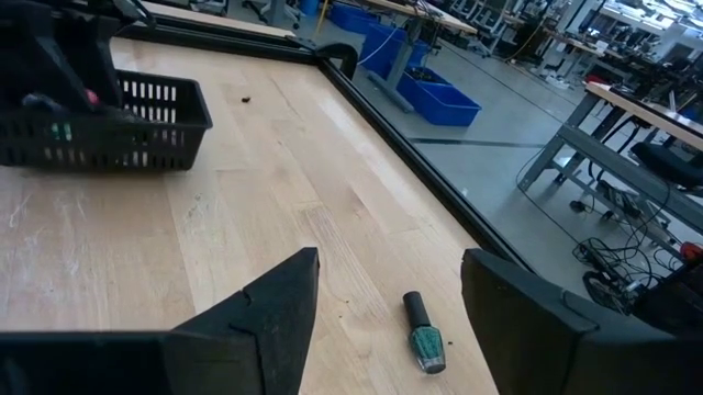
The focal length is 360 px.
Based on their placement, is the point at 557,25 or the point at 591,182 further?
the point at 557,25

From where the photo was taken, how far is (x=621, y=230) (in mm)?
2691

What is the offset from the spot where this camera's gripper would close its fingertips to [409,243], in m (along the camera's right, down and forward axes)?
(0.047, 0.026, 0.253)

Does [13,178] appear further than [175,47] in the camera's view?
No

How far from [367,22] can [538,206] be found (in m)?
2.624

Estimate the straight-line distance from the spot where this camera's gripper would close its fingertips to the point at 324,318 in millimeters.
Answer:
171

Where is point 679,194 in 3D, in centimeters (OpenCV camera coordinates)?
(192.5, -3.0, 206.8)

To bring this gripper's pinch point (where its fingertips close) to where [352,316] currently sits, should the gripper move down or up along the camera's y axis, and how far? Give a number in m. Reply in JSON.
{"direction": "down", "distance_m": 0.071}

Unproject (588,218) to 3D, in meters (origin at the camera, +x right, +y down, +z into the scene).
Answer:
(1.782, 0.145, 2.664)

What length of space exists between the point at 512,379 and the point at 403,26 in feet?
11.593

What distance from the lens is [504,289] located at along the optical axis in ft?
0.261

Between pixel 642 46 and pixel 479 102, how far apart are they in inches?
99.69

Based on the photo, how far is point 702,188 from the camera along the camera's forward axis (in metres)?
2.255

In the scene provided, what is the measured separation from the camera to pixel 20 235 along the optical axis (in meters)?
0.232

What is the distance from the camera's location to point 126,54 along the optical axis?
0.462 metres

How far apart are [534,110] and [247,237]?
16.589ft

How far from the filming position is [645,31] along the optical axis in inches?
178.28

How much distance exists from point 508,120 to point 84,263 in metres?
4.238

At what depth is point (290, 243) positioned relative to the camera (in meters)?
0.308

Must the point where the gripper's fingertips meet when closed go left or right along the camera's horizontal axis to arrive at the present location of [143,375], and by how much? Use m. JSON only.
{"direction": "left", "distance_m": 0.032}

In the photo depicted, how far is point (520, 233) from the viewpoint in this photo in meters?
2.180

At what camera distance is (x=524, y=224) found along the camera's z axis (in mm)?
2286

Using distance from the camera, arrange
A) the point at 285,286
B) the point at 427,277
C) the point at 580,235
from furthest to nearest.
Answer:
the point at 580,235 > the point at 427,277 > the point at 285,286

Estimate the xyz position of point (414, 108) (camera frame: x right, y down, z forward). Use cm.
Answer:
(55.3, -82.7, 318.7)

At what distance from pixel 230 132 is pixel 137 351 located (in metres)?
0.400

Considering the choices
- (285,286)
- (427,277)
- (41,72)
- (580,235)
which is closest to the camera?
(285,286)

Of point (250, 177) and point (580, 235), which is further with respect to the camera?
point (580, 235)
